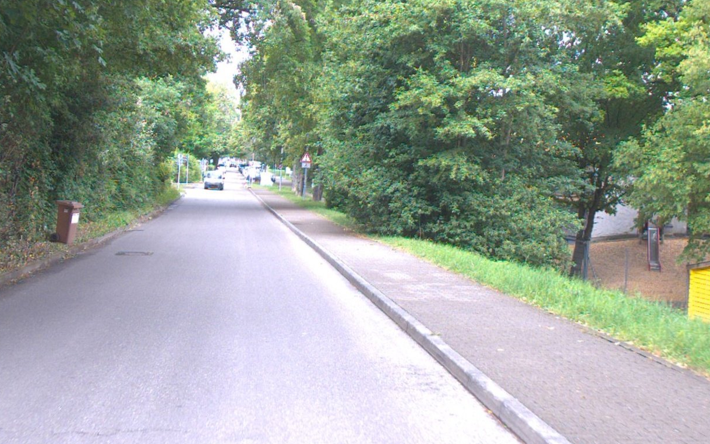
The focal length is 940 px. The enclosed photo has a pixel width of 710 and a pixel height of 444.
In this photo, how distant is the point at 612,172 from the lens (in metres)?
34.3

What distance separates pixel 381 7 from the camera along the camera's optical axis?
26.4 metres

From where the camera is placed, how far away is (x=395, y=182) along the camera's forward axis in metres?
28.5

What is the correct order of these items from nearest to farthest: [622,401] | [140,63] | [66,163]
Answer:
[622,401] < [140,63] < [66,163]

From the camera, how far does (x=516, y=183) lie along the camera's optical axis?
89.9ft

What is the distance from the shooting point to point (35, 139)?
1776cm

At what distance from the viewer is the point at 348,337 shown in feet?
33.1

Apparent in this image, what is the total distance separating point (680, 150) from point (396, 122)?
806 cm

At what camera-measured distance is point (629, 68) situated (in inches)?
1415

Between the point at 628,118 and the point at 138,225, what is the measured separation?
1887cm

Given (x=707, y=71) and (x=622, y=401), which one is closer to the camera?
(x=622, y=401)

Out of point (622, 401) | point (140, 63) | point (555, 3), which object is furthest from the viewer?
point (555, 3)

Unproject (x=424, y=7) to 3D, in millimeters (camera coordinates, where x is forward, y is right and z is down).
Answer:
(26143, 1938, -5692)

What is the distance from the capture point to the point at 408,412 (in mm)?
6769

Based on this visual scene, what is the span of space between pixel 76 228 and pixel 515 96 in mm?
13959

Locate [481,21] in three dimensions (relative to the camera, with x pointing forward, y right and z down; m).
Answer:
(25.08, 3.35, -5.08)

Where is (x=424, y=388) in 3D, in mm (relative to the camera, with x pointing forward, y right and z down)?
(7615, 554, 1265)

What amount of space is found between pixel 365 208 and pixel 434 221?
412 centimetres

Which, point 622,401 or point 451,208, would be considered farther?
point 451,208

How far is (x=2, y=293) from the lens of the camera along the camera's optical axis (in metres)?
13.1

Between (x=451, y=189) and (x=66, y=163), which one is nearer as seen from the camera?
(x=66, y=163)

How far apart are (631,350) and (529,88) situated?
58.2 ft

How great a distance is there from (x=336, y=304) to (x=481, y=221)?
15058 millimetres
